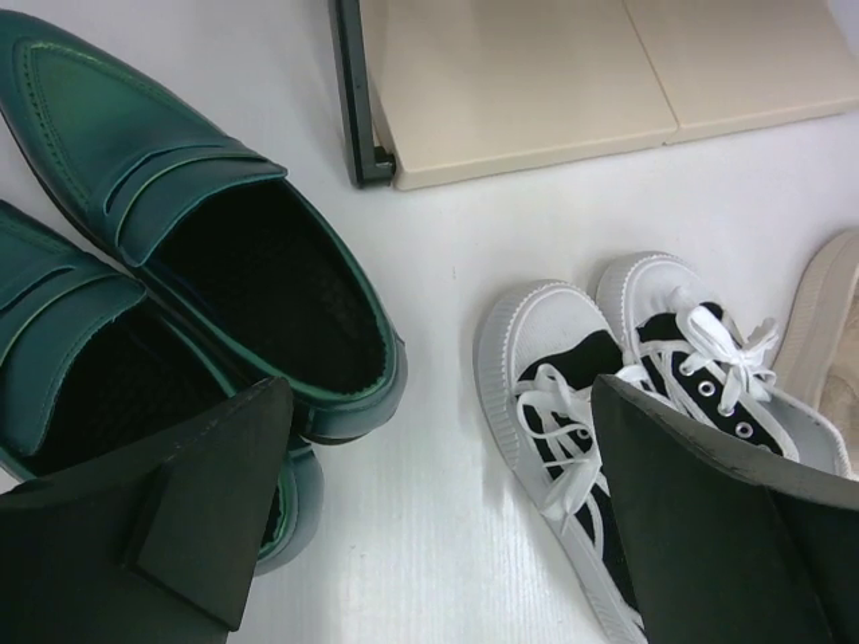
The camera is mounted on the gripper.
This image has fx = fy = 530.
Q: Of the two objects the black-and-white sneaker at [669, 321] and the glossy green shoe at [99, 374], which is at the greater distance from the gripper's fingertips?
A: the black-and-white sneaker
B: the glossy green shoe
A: A: the black-and-white sneaker
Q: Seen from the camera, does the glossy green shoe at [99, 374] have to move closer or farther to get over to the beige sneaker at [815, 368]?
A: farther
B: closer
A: A: farther
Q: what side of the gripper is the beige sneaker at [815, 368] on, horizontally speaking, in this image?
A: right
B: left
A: A: right
